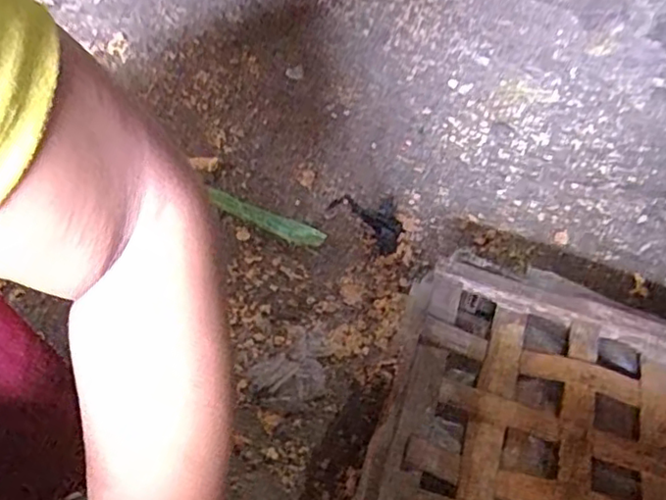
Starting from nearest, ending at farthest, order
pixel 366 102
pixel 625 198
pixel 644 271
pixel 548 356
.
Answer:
pixel 548 356
pixel 644 271
pixel 625 198
pixel 366 102

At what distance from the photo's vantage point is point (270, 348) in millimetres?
666

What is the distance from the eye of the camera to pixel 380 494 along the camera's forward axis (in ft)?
1.55

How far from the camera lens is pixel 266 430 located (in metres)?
0.61

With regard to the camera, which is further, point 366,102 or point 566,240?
point 366,102

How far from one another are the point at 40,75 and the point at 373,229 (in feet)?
1.96

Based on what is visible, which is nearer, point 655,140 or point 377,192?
point 377,192

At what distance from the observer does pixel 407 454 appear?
1.615 ft

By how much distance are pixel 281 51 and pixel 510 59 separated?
14.49 inches

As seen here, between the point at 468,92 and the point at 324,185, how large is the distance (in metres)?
0.31

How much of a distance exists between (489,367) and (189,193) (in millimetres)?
364

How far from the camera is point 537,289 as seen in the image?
2.005 feet

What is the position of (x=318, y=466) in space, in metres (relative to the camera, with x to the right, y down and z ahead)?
(-0.014, 0.207, 0.600)

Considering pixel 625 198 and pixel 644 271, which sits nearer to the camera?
pixel 644 271

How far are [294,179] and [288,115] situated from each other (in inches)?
4.71

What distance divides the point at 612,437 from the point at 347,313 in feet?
0.99

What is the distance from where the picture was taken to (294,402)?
637 millimetres

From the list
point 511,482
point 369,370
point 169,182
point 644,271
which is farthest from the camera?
point 644,271

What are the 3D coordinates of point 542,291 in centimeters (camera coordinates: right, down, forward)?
(20.2, 4.1, 61.0)

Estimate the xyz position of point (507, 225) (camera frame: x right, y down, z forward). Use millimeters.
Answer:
(219, -31, 800)

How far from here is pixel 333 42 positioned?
1.02 m

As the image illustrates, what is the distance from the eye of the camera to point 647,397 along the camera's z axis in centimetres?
55.0

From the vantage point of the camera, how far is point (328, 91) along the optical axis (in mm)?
941
